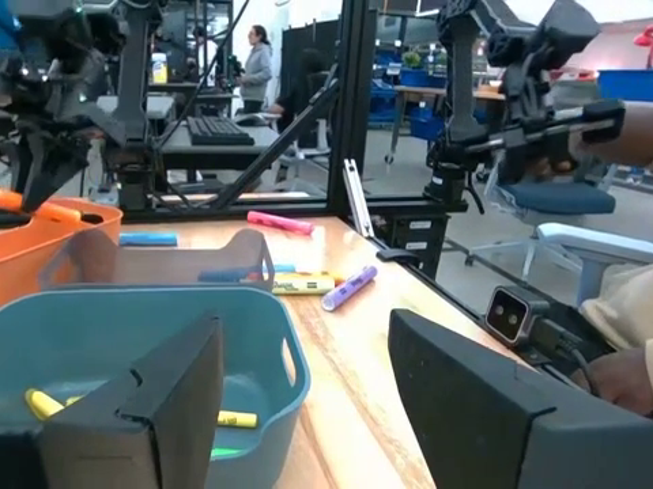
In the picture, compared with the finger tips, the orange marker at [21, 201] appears higher.
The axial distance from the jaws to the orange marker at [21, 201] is 33cm.
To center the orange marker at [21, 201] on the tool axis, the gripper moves 25cm left and 5cm down.
